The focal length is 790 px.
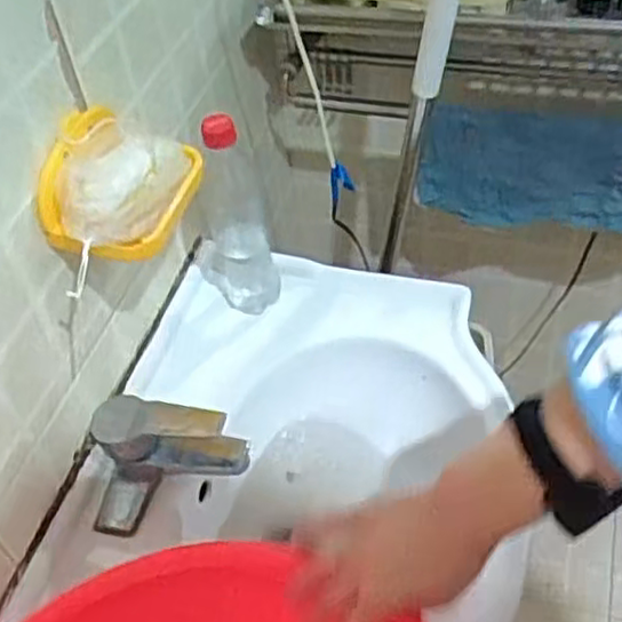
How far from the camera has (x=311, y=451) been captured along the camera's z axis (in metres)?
0.84

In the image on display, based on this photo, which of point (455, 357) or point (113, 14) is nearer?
point (113, 14)

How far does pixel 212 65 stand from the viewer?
2.971ft

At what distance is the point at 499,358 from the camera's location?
134.3 cm

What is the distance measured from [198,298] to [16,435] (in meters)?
0.30

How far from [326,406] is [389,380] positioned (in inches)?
2.92

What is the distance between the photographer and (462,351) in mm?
805

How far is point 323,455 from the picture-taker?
2.740 feet

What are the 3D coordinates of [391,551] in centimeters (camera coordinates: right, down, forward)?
(5.2, 15.5, 50.5)

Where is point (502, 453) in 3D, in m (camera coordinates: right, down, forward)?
(0.116, 0.086, 0.476)

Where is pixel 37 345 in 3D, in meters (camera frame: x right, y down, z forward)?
(-0.225, 0.029, 0.656)

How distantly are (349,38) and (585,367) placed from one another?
1.990ft

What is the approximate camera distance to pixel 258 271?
832mm

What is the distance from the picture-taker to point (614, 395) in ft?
1.42

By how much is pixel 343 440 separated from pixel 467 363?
0.509ft

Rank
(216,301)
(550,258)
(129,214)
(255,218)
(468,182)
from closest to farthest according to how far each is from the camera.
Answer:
1. (129,214)
2. (255,218)
3. (216,301)
4. (468,182)
5. (550,258)

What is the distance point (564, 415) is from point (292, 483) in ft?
1.43

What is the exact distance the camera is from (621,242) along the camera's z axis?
1.07 m

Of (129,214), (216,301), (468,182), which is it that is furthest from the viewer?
(468,182)

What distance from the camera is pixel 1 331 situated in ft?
1.99

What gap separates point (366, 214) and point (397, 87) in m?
0.28

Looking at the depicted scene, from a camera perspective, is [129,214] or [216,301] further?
[216,301]

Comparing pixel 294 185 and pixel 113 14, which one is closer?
pixel 113 14
